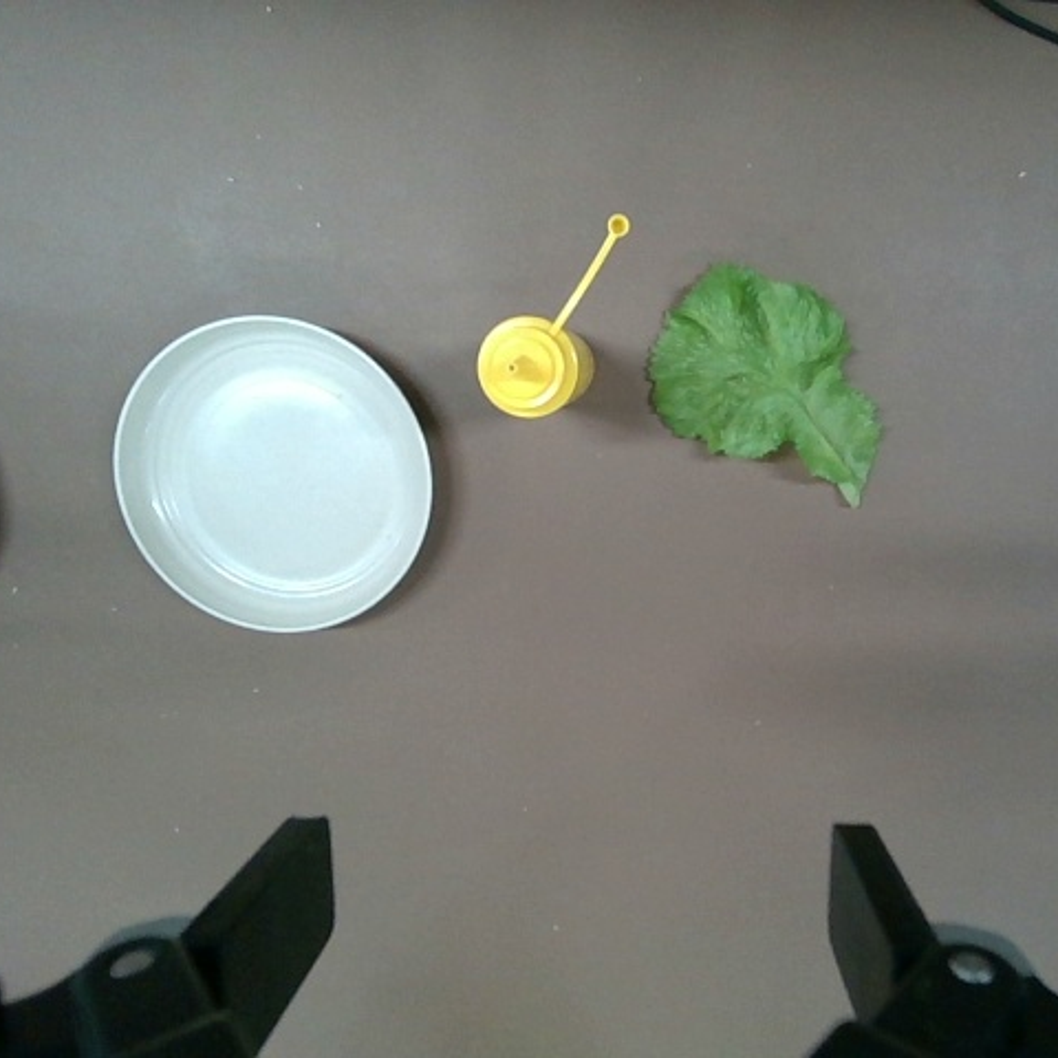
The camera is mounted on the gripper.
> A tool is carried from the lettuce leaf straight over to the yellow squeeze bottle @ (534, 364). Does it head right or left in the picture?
Left
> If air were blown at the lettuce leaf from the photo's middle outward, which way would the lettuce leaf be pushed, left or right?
Right
